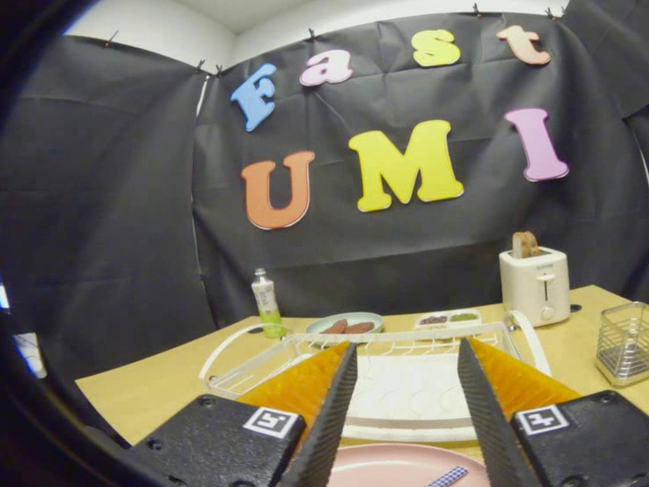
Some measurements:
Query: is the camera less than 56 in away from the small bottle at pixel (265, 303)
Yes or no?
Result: Yes
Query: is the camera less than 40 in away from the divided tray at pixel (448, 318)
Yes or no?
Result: Yes
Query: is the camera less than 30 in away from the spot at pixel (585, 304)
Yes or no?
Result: Yes
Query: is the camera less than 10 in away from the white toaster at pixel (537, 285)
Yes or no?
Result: No
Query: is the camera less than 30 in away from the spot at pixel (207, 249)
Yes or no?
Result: No
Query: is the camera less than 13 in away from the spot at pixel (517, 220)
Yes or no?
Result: No
